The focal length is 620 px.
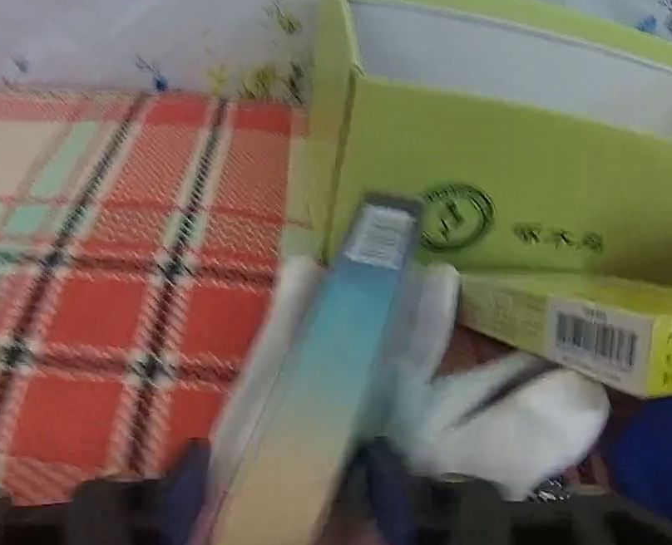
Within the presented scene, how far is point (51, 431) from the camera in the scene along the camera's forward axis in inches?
6.94

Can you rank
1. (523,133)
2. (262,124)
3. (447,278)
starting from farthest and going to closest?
(262,124)
(447,278)
(523,133)

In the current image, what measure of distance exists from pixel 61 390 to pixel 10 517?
4.66 inches

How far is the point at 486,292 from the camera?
218 mm

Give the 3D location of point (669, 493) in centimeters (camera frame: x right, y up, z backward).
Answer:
(11.0, -7.0, -17.1)

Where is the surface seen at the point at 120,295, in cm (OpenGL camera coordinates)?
(-8.1, -0.8, -22.4)

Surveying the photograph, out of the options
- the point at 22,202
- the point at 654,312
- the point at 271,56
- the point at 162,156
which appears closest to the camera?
the point at 654,312

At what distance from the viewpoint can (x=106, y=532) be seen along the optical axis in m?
0.076

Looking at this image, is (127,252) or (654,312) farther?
(127,252)

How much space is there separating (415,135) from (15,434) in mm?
166

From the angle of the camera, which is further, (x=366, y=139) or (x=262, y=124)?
(x=262, y=124)

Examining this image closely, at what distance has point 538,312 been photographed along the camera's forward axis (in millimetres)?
183

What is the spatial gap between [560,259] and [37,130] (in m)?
0.274

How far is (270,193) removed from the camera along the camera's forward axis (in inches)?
11.33

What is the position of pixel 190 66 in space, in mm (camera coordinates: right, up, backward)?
(-90, 132, -370)

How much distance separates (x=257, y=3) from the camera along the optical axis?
346 millimetres

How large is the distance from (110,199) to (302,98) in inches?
6.56

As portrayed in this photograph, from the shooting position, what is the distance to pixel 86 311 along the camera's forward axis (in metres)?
0.216

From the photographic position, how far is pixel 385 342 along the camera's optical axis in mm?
158

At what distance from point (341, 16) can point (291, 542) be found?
20.7 centimetres

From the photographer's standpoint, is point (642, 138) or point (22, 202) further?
point (22, 202)

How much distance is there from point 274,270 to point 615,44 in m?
0.262

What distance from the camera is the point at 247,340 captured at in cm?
22.0
